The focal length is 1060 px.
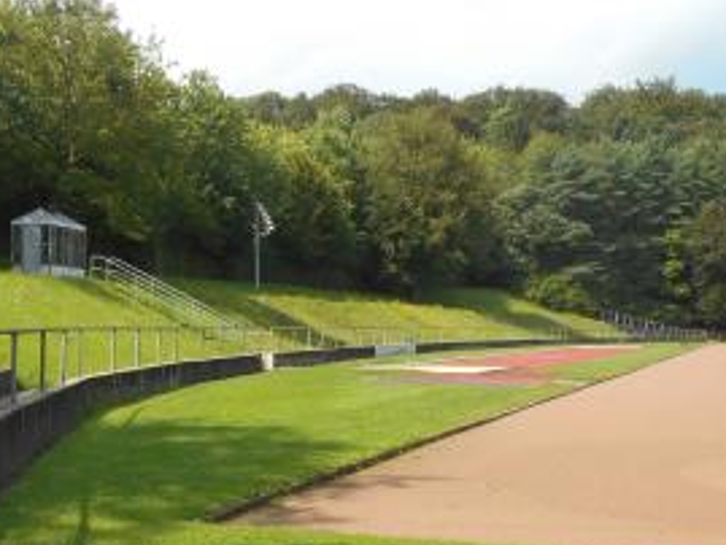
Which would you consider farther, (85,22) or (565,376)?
(85,22)

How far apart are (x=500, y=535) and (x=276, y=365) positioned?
2456 cm

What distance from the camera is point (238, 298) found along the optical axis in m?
54.5

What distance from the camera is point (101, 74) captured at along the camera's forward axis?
168ft

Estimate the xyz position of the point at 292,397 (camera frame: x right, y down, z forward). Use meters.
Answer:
(-1.40, 2.49, 21.10)

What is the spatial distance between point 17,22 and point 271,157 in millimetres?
20257

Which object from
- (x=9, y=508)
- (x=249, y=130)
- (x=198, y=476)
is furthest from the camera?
(x=249, y=130)

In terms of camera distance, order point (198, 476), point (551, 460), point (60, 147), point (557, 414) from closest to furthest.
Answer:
point (198, 476), point (551, 460), point (557, 414), point (60, 147)

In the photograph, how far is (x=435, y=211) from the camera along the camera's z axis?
8006cm

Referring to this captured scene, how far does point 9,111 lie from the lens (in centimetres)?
4946

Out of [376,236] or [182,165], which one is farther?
[376,236]

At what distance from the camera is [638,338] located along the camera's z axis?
83.0 metres

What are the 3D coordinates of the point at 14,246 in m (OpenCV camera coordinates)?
(-13.81, -1.09, 41.28)

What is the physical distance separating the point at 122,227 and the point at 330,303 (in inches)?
574

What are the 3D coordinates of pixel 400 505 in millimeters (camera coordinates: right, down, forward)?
(351, 2173, 9885)

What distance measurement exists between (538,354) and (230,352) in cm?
2072

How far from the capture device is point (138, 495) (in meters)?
9.41

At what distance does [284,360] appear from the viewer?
1329 inches

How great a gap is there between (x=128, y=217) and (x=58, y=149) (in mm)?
4627

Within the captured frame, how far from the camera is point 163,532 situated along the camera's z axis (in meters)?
7.74

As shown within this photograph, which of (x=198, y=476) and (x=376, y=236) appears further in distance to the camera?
(x=376, y=236)

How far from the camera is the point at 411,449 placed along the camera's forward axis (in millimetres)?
13971

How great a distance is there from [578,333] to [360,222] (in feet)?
58.1
